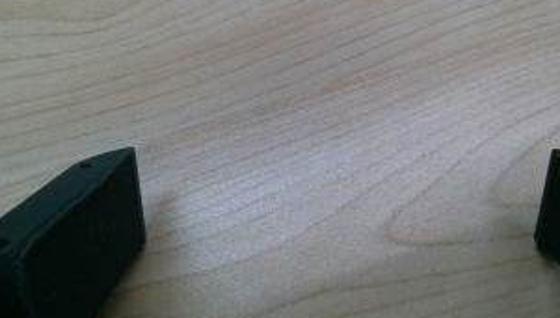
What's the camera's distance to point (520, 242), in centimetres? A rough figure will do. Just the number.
9
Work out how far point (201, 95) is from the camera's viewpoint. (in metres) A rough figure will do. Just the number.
0.12
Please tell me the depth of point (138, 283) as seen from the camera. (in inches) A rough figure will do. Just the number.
4
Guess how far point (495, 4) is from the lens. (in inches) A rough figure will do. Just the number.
5
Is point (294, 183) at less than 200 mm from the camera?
Yes
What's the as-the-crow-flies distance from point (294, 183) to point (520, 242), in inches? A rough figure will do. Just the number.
2
